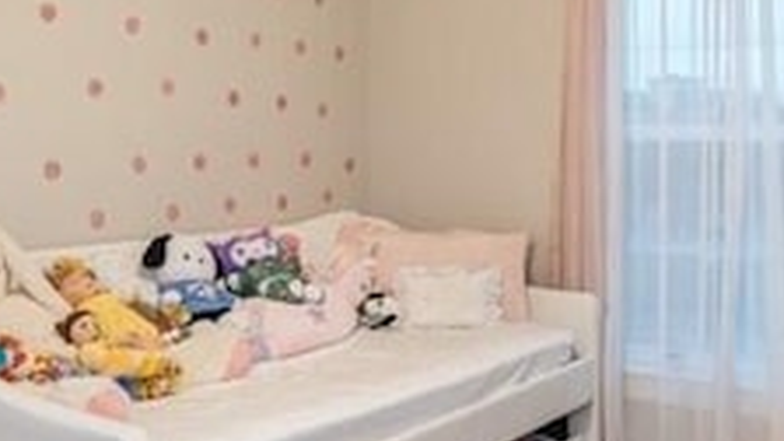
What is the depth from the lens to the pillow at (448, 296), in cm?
360.9
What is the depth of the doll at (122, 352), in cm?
267.0
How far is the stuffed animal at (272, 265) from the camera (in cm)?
347.5
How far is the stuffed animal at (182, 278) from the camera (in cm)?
327.9
